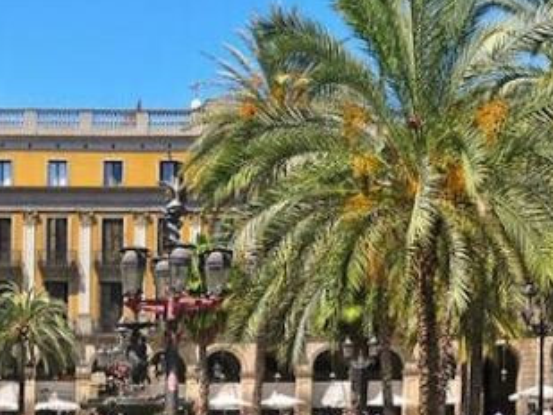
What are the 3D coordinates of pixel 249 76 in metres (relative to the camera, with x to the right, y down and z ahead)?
(-0.78, -3.82, 50.22)

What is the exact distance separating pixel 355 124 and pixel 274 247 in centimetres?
212

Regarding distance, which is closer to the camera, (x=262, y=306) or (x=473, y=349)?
(x=262, y=306)

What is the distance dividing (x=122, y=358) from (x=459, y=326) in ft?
108

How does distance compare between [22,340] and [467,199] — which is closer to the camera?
[467,199]

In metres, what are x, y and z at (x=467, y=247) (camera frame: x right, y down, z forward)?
(2.64, 0.55, 24.30)

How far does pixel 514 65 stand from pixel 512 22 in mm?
638

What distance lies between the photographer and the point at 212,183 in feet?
84.1

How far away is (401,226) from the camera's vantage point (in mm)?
24440

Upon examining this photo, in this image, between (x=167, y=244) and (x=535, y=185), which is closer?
(x=535, y=185)

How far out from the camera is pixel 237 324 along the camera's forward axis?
2755 cm

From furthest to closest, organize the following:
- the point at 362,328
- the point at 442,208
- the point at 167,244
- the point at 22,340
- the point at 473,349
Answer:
the point at 22,340
the point at 362,328
the point at 473,349
the point at 167,244
the point at 442,208

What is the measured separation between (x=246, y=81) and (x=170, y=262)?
2466 cm

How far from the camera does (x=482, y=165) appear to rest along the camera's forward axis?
23.5 meters

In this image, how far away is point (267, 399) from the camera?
3127 inches

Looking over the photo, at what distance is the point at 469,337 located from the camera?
3359 centimetres

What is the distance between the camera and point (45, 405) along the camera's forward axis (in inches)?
3107

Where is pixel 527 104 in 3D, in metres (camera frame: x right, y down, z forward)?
(3.48, -1.44, 24.50)

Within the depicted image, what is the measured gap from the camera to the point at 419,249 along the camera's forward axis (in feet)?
79.7

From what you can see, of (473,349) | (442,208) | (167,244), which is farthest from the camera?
(473,349)

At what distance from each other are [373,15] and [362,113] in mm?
1412

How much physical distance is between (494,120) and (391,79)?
156 cm

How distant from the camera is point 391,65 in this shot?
80.6 ft
